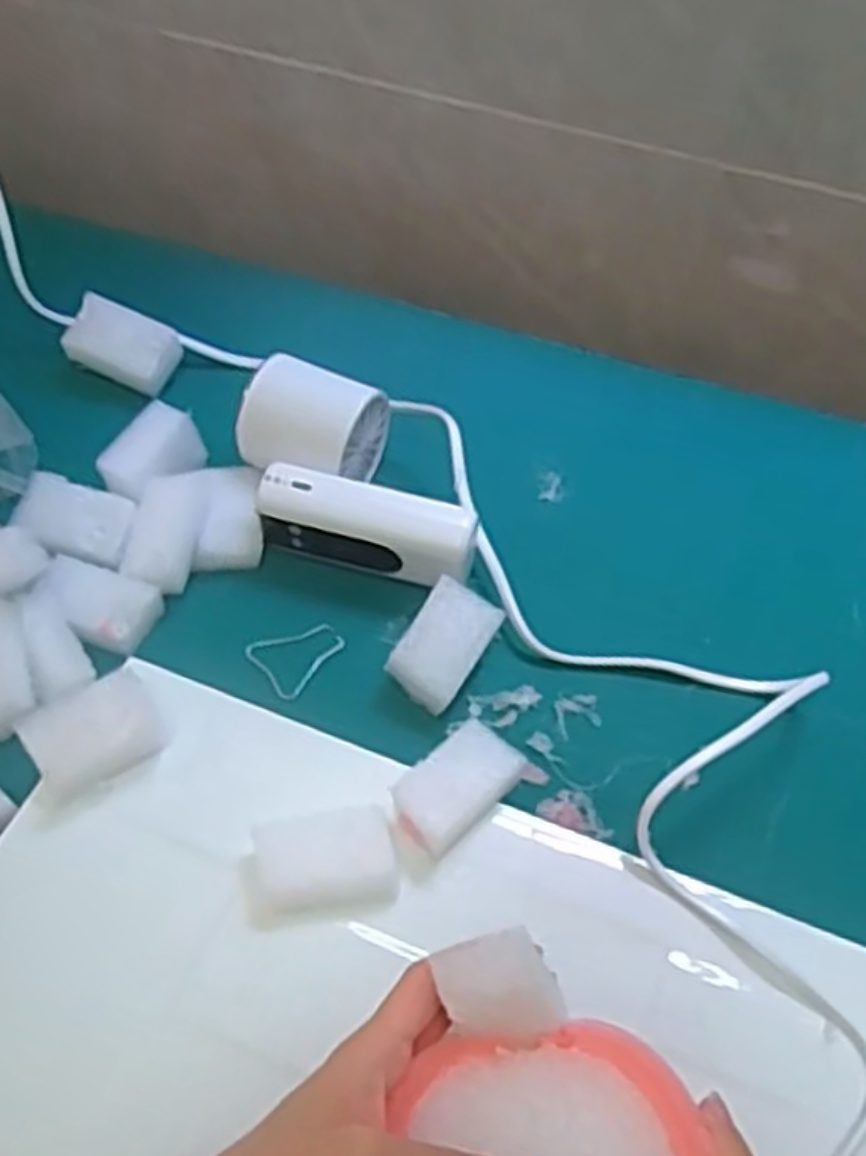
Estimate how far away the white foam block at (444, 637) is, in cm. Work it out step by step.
Endpoints: (477, 593), (409, 697)
Actual size ≈ 5.3 cm
Apparent size = sqrt((477 - 409)^2 + (697 - 593)^2) = 124 px
Focal length ≈ 1050 px
Depth = focal length * actual size / apparent size = 1050 * 5.3 / 124 = 44.9 cm
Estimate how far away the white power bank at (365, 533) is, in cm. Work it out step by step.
Endpoints: (256, 501), (474, 553)
Actual size ≈ 10.0 cm
Apparent size = sqrt((474 - 256)^2 + (553 - 501)^2) = 224 px
Depth = focal length * actual size / apparent size = 1050 * 10.0 / 224 = 46.9 cm
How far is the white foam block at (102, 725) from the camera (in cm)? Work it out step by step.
Endpoints: (34, 764), (157, 703)
Actual size ≈ 5.3 cm
Apparent size = sqrt((157 - 34)^2 + (764 - 703)^2) = 137 px
Depth = focal length * actual size / apparent size = 1050 * 5.3 / 137 = 40.6 cm
